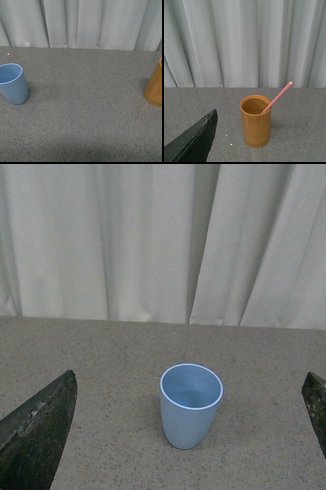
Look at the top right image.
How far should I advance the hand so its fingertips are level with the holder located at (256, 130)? 15.8cm
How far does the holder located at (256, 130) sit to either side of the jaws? left: 1.5cm
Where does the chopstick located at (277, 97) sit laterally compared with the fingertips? right: 3.4cm
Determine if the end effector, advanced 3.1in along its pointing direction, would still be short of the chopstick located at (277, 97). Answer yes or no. yes
